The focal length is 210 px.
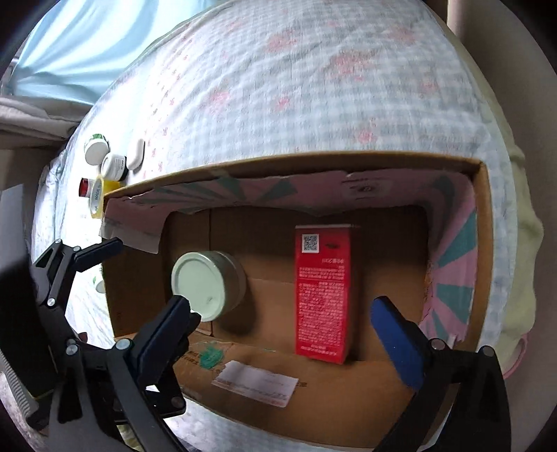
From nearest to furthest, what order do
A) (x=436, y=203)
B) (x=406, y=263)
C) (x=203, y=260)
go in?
(x=436, y=203) → (x=406, y=263) → (x=203, y=260)

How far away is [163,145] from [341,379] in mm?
371

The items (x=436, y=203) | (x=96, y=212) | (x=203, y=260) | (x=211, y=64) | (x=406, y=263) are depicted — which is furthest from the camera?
(x=96, y=212)

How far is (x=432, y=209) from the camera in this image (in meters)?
0.126

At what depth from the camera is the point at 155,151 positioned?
0.283 m

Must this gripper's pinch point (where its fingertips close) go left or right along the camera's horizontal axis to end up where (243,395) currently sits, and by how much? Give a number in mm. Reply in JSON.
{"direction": "left", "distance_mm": 28}

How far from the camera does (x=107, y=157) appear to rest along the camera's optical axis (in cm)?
28.8

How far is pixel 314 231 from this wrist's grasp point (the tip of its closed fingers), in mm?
50

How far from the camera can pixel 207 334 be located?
0.233m

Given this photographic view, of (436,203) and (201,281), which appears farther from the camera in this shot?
(201,281)

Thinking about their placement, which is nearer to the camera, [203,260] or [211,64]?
[203,260]

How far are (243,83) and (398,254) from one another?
0.857 feet

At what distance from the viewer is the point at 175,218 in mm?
249

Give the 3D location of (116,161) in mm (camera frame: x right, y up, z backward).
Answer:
(-301, 143, -293)

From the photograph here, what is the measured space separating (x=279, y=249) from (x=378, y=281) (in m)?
0.095

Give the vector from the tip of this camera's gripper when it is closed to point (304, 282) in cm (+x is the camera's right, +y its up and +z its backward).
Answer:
(1.7, 0.4, -2.1)

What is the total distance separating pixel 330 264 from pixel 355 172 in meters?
0.068

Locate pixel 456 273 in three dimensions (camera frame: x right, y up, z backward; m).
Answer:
(0.097, -0.019, -0.085)

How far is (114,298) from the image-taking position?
0.611ft

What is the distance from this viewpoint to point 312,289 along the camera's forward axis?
5.78 inches

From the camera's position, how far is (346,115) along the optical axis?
173 millimetres

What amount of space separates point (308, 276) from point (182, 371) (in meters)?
0.144

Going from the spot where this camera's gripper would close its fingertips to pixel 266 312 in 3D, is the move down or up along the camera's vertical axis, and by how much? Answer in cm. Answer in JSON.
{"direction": "down", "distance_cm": 3.9}

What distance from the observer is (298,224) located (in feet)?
0.624

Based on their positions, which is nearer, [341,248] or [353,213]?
[341,248]

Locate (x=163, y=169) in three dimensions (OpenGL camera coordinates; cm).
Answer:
(-17.2, 10.2, -27.3)

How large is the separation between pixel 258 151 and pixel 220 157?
5.1 centimetres
